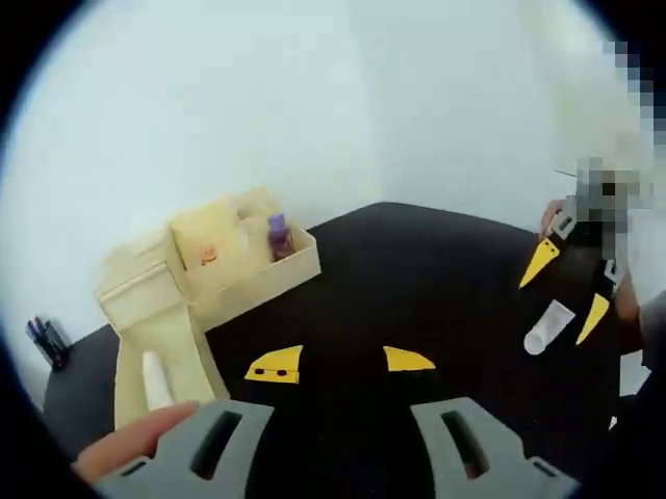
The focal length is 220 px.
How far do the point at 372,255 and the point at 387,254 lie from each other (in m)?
0.028

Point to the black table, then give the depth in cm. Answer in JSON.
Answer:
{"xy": [416, 269], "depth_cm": 32.4}

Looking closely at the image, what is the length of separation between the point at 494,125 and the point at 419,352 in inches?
18.99

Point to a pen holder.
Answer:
(44,341)

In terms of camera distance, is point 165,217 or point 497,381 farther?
point 165,217

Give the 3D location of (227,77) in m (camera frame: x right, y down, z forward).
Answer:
(-0.239, -0.378, 0.326)

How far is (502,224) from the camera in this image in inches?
15.91

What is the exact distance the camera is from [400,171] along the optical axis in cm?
61.0

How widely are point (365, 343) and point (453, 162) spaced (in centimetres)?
48.0

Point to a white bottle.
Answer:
(155, 381)

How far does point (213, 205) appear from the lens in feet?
1.136

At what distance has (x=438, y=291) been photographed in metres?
0.269

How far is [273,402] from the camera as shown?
0.199 ft

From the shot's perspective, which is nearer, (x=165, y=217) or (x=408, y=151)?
(x=165, y=217)

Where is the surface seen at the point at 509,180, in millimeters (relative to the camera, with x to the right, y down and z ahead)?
(390, -157, 365)

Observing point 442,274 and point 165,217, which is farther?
point 165,217

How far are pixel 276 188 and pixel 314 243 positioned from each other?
22.9 centimetres

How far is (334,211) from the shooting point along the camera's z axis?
24.23 inches

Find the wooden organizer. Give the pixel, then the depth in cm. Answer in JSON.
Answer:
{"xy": [225, 245], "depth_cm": 35.6}

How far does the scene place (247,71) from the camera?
0.345 m

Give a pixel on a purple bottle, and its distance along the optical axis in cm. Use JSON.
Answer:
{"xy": [278, 237], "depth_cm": 33.6}

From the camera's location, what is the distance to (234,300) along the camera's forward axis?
0.287 metres
